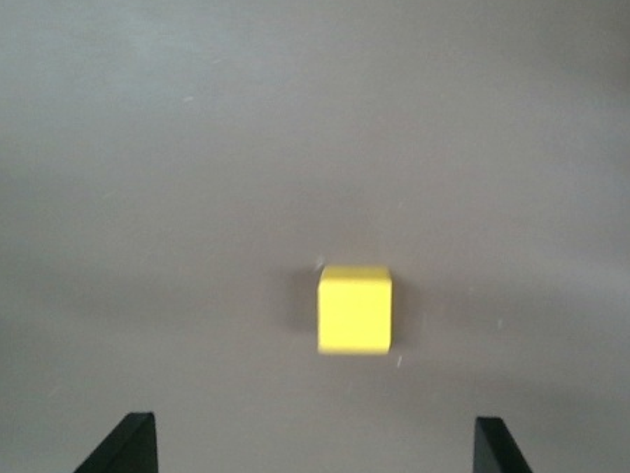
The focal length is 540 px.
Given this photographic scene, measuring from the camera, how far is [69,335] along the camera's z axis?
45.1cm

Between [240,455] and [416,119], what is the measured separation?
305mm

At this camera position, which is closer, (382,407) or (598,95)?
(598,95)

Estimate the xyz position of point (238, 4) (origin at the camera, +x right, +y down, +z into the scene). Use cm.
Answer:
(-5.5, -16.9, 39.8)

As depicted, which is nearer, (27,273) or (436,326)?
(436,326)

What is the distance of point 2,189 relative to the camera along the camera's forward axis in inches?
17.24

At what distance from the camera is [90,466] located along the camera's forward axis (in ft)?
0.410

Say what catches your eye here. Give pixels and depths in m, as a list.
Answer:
- yellow block (354, 309): 0.371 m

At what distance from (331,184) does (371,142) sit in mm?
44

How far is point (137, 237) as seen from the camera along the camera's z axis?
17.01 inches

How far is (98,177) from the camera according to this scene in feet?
1.405

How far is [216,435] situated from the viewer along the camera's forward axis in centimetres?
45.1

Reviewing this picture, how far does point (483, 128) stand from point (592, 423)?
25.1cm

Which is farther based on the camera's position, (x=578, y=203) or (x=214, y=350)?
(x=214, y=350)

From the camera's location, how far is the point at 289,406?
0.441m

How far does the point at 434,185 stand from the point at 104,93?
258mm

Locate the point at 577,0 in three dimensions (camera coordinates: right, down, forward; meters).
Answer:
(0.188, -0.170, 0.372)

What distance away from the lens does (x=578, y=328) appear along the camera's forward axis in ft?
1.334
